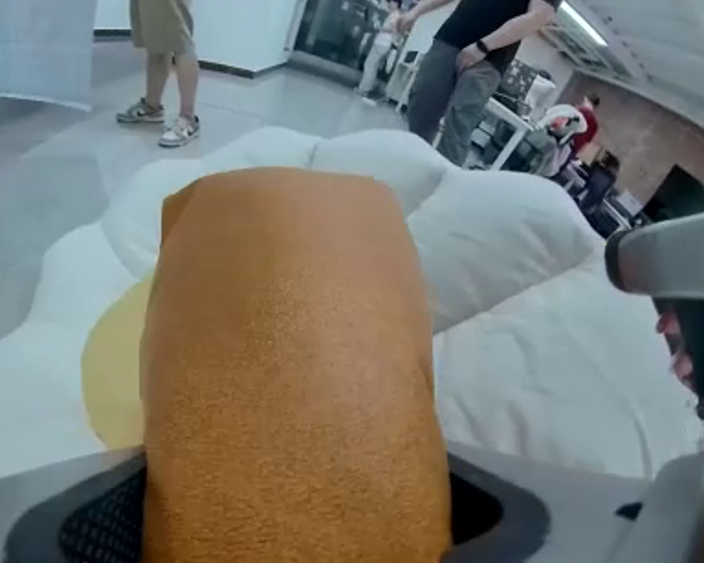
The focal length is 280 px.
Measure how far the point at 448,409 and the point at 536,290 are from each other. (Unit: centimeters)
I'd say 14.7cm.
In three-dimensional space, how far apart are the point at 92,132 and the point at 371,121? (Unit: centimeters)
My estimate is 252.5cm.
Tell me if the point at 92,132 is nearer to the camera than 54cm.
No.
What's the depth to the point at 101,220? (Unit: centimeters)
Somewhere near 36.0cm.
